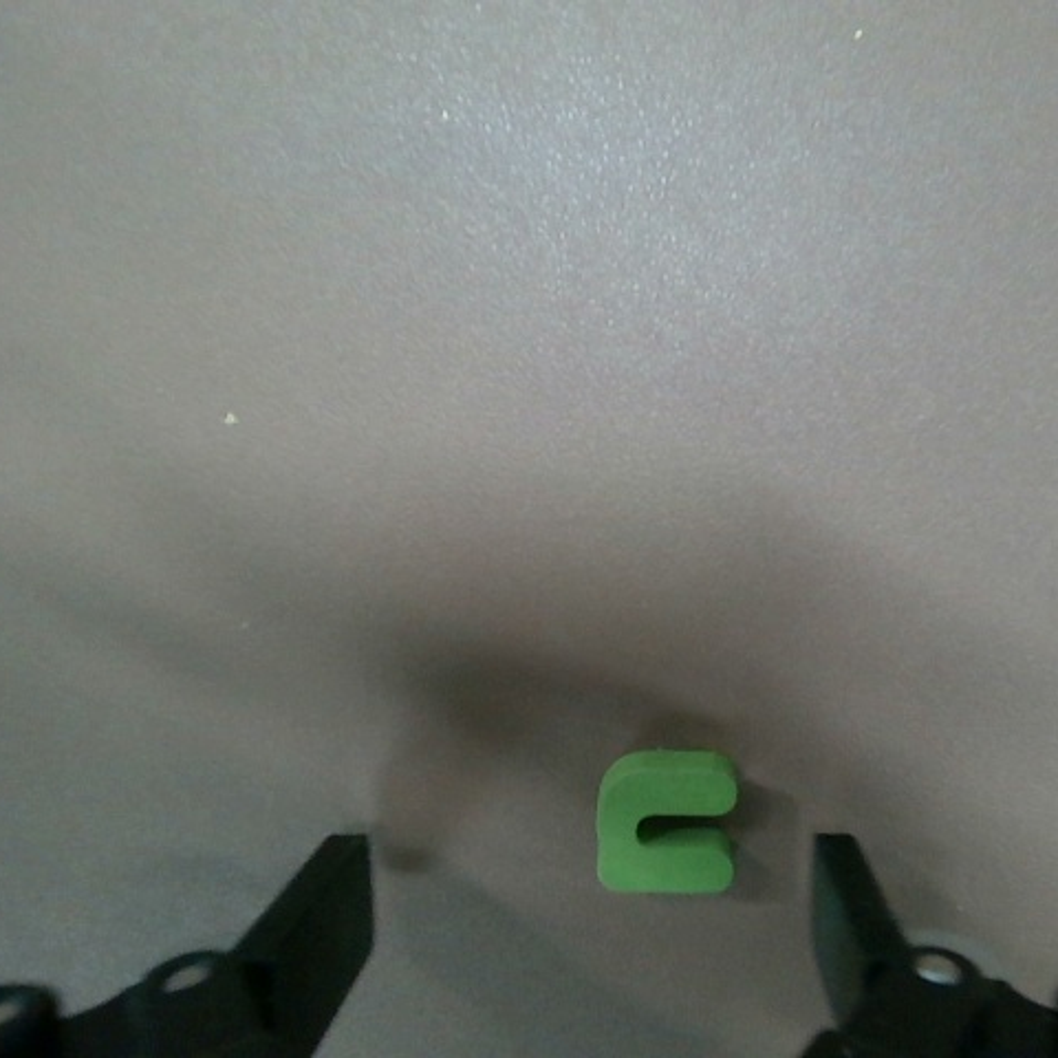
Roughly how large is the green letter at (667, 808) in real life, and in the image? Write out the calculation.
True size ≈ 2.5 cm
Endpoints: (667, 750), (667, 893)
Size in pixels = 893 - 750 = 143 px
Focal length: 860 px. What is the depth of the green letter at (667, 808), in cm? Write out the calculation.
Depth = focal length · true size / size in pixels = 860 · 2.5 / 143 = 15.0 cm
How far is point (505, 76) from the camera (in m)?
0.13
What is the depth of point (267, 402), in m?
0.14
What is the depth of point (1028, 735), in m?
0.15
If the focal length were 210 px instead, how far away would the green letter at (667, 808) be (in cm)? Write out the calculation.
Depth = focal length · true size / size in pixels = 210 · 2.5 / 143 = 3.7 cm
